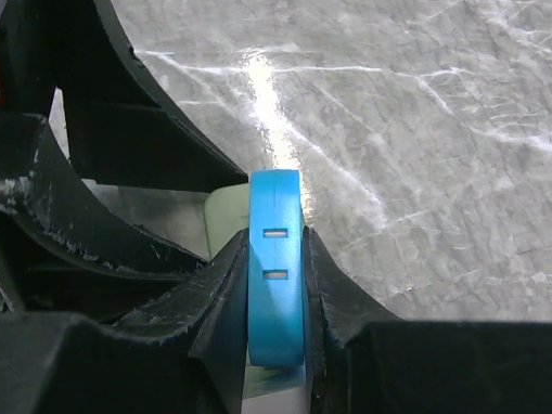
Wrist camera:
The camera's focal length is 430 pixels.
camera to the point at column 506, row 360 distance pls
Depth: 32 millimeters.
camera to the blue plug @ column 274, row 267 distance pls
Depth: 108 millimeters.
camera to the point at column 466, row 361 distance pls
Depth: 32 millimeters.
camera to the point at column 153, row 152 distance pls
Depth: 182 millimeters.
